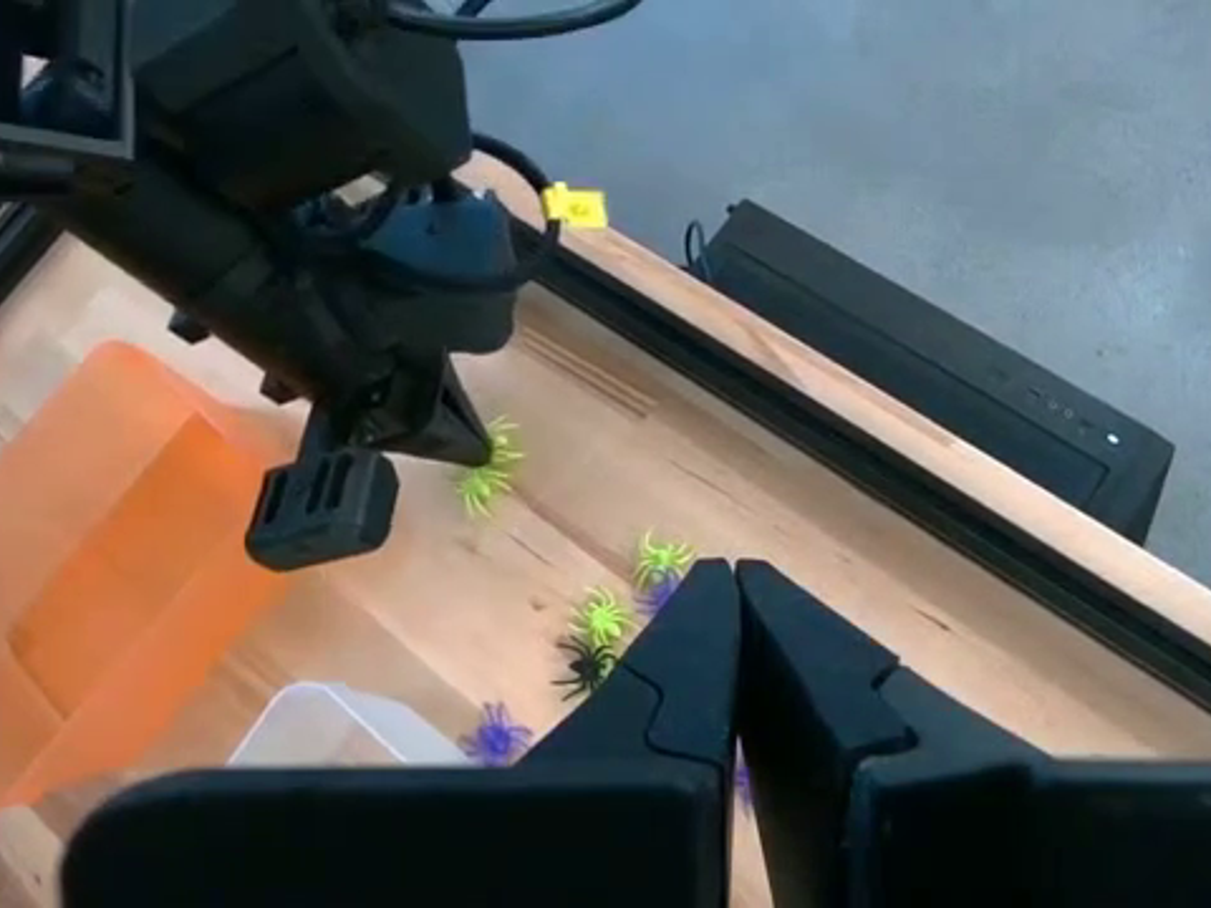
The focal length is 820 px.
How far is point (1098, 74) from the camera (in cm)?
131.3
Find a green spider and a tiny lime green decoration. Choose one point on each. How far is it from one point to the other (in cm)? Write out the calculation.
Green spider: pixel (601, 621), depth ≈ 37.6 cm
Tiny lime green decoration: pixel (483, 483), depth ≈ 40.4 cm
Offset across the image ≈ 8.7 cm
Depth offset = 40.4 - 37.6 = 2.8 cm
Total distance = √(offset across the image² + depth offset²) = √(8.7² + 2.8²) = 9.1 cm
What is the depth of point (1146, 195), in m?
1.248
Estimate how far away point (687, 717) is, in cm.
6.4
